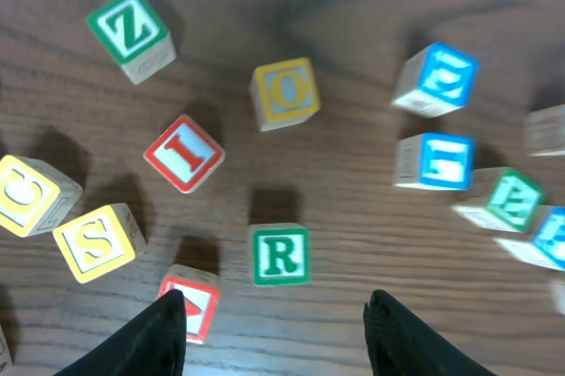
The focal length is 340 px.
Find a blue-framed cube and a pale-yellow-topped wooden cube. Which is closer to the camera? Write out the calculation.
Blue-framed cube: pixel (433, 92), depth ≈ 19.2 cm
Pale-yellow-topped wooden cube: pixel (99, 239), depth ≈ 16.4 cm
Compare the depths: 16.4 < 19.2
Closer: pale-yellow-topped wooden cube
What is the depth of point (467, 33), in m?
0.230
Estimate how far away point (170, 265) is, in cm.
19.9
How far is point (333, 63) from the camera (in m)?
0.215
